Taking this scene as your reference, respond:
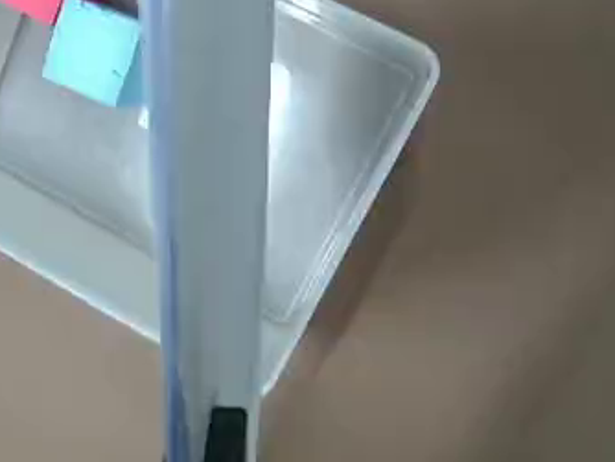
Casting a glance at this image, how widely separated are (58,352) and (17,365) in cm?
4.3

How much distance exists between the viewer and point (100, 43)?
0.48 metres

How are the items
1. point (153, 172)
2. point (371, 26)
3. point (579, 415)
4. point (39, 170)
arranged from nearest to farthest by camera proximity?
point (153, 172) < point (371, 26) < point (579, 415) < point (39, 170)

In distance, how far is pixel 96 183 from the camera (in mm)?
560

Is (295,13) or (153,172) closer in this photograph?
(153,172)

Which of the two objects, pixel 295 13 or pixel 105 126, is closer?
pixel 295 13

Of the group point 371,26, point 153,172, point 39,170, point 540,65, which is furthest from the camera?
point 39,170

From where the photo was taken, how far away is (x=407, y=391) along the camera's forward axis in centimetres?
54.6

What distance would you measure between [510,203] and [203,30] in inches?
16.22

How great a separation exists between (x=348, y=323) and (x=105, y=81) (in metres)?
0.25

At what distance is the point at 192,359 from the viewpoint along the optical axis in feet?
0.43

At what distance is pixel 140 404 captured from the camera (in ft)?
1.94

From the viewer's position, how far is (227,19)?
0.489ft

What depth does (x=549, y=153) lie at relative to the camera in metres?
0.50

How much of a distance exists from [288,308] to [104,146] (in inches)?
7.57

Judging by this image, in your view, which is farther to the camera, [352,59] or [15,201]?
[15,201]

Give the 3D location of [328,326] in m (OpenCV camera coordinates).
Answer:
(0.015, 0.072, 0.548)

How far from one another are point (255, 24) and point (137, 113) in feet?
1.25

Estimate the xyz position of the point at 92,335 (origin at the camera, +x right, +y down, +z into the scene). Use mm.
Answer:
(-179, 88, 586)

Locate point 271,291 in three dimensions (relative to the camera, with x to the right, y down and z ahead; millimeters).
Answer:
(-28, 46, 548)

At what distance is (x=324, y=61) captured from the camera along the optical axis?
0.51 m

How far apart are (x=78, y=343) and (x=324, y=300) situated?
214mm

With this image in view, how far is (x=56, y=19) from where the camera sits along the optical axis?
0.48 metres
